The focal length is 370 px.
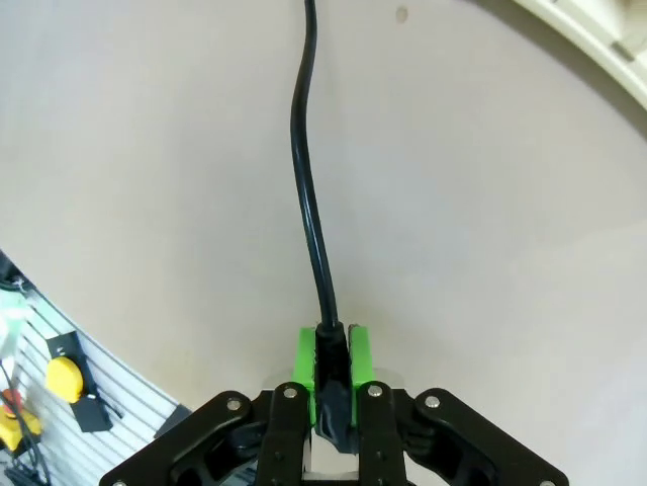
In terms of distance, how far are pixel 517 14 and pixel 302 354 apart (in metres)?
0.312

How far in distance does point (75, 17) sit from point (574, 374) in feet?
1.897

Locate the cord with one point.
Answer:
(308, 203)

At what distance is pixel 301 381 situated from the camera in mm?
113

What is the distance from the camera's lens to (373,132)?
248mm

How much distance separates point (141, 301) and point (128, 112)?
152mm

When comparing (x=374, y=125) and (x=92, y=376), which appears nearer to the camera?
(x=374, y=125)

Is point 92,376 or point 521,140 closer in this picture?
point 521,140

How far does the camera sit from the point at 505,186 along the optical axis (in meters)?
0.246

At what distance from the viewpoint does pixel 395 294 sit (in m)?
0.254

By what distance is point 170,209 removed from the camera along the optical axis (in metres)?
0.257

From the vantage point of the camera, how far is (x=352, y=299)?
0.255 m

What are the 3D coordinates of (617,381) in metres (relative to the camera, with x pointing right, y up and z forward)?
(0.277, -0.123, 0.250)

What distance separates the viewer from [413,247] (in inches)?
9.91

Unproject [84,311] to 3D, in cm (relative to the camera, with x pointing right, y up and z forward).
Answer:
(-20.5, -5.1, 26.4)

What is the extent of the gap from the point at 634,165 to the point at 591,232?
86mm

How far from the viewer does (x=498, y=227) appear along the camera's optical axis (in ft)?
0.814
